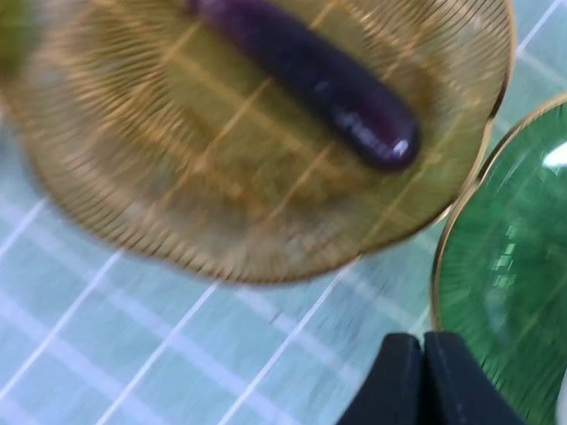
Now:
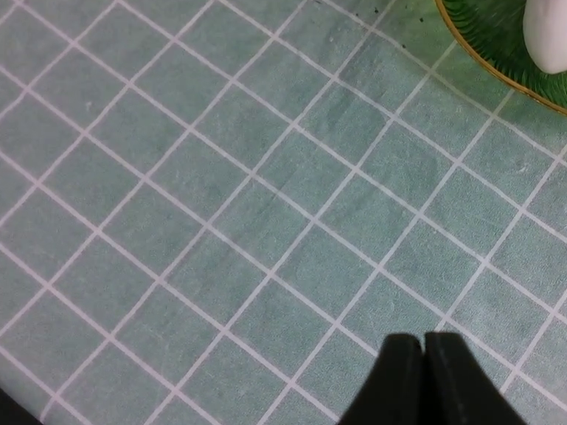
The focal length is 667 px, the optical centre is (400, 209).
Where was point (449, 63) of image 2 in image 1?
out of view
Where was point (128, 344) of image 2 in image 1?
out of view
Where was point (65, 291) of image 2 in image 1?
out of view
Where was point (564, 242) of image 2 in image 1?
out of view
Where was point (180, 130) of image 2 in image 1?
out of view
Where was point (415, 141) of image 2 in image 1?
out of view
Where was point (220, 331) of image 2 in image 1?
out of view
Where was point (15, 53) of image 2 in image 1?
out of view
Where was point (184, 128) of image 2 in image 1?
out of view
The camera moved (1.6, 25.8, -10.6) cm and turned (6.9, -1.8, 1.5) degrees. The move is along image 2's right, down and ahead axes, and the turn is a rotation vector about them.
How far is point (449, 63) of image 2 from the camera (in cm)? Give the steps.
Same point in image 1: out of view, so can't triangulate
Depth by eye: about 44.1 cm
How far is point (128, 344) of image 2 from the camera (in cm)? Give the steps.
Same point in image 1: out of view, so can't triangulate
Depth by eye: about 38.7 cm
